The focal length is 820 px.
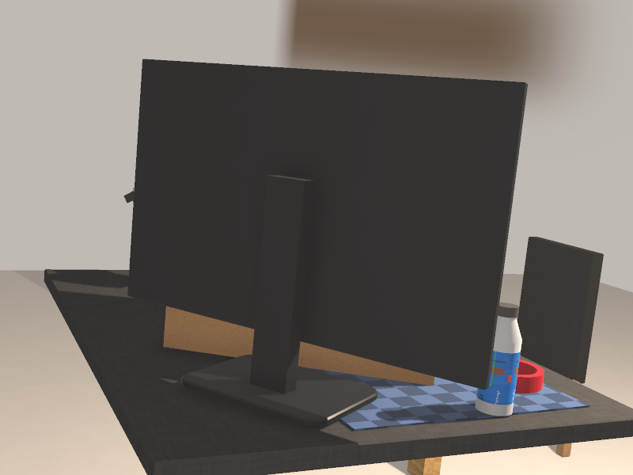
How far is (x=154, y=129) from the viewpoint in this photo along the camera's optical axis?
3.771ft

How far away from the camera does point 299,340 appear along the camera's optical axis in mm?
1043

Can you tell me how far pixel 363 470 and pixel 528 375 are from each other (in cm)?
171.9

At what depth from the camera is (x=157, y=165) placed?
45.33 inches

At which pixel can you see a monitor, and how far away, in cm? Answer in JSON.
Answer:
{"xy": [325, 222], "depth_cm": 101.4}

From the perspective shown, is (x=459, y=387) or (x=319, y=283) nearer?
(x=319, y=283)

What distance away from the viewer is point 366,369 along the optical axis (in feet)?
3.841

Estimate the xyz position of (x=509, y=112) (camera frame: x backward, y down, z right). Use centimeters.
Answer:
(-88.3, -13.4, 20.8)

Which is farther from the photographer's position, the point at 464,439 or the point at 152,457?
the point at 464,439

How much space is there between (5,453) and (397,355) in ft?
6.810

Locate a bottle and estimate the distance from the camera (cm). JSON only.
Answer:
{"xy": [502, 365], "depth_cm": 105.0}

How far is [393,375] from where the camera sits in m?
1.165

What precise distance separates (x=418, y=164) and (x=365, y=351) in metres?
0.236

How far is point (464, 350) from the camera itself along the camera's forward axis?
93.1 cm

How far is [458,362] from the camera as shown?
936 millimetres

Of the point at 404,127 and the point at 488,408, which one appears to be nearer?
the point at 404,127

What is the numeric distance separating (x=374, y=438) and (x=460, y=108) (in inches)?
15.31

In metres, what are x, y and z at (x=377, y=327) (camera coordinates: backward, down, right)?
(-0.987, 0.108, 0.074)

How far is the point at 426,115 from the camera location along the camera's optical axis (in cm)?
93.4
